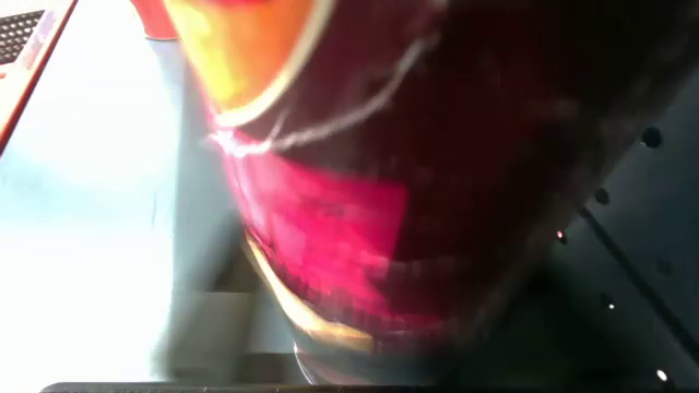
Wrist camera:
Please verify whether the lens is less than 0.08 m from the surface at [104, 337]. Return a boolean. False
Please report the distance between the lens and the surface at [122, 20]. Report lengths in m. 0.386 m or so.
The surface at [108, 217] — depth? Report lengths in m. 0.221 m, roughly.
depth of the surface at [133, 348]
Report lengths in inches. The depth is 6.8 in.
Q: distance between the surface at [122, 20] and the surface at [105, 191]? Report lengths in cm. Straight line: 25.5 cm.
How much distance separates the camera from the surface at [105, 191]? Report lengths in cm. I'd estimate 23.4 cm.
